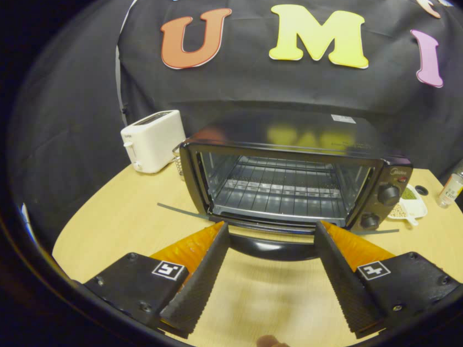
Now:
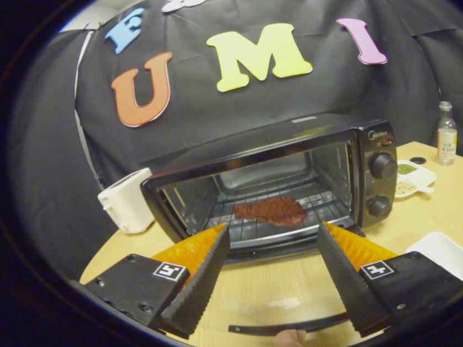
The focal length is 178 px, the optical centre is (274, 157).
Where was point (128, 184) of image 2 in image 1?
[156, 125]
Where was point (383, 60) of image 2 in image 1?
[439, 84]
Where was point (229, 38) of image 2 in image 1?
[295, 11]
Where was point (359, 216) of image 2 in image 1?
[351, 222]
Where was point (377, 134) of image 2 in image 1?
[398, 171]
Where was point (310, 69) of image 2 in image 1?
[365, 65]
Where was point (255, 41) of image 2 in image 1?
[321, 21]
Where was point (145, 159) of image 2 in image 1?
[177, 100]
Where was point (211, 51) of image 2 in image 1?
[273, 18]
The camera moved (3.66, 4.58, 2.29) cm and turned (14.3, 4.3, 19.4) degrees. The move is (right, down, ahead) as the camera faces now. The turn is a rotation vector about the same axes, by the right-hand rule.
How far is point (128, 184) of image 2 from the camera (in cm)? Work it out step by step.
Match in image 1: (156, 125)
Lens distortion: too large to triangulate
Depth by eye ≈ 36.1 cm
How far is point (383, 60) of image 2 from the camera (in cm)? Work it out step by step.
Match in image 1: (439, 84)
Lens distortion: too large to triangulate
Depth by eye ≈ 52.5 cm
